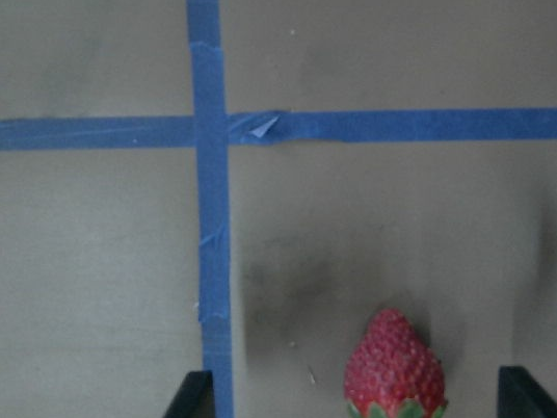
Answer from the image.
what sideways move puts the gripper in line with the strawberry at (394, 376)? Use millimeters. 11mm right
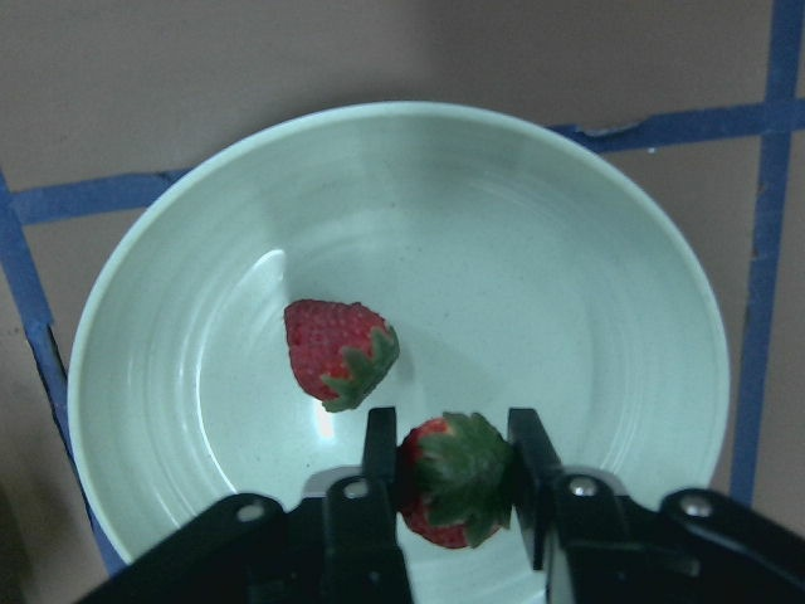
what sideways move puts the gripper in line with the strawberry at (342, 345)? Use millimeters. 30mm left
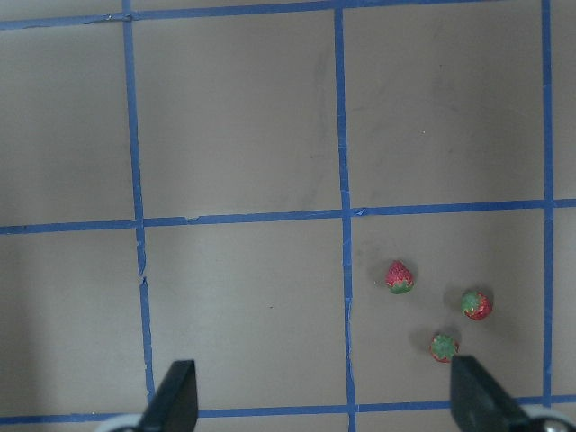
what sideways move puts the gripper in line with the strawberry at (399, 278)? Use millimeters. 108mm right
